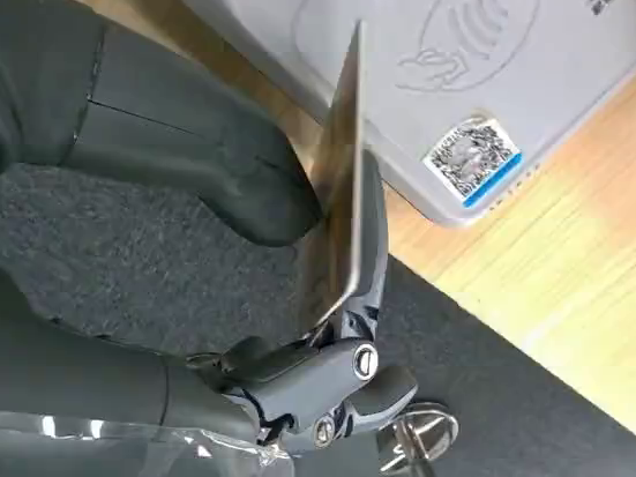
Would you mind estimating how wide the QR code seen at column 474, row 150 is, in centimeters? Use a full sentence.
The estimated width of the QR code seen at column 474, row 150 is 2.1 centimeters.
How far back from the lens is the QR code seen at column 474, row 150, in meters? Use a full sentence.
The camera sees the QR code seen at column 474, row 150 at a depth of 0.144 meters.
